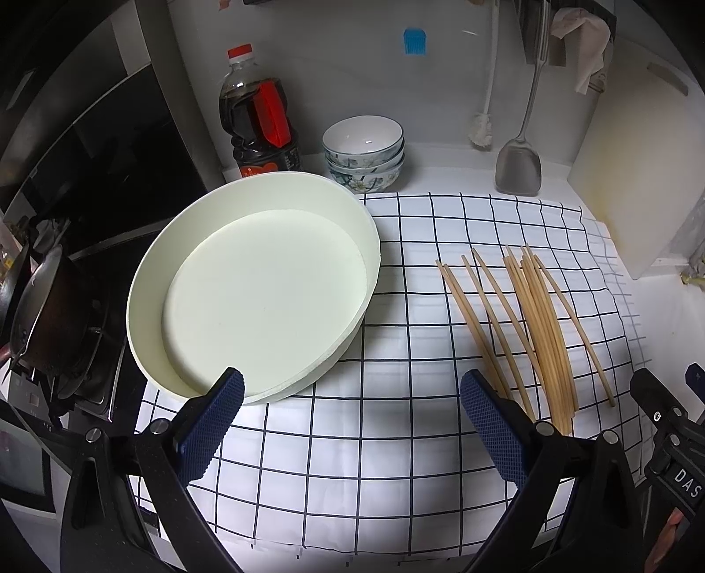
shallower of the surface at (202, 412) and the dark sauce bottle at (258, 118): the surface at (202, 412)
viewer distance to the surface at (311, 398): 24.7 centimetres
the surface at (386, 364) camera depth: 26.2 centimetres
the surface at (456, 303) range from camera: 29.2 centimetres
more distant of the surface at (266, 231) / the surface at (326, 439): the surface at (266, 231)
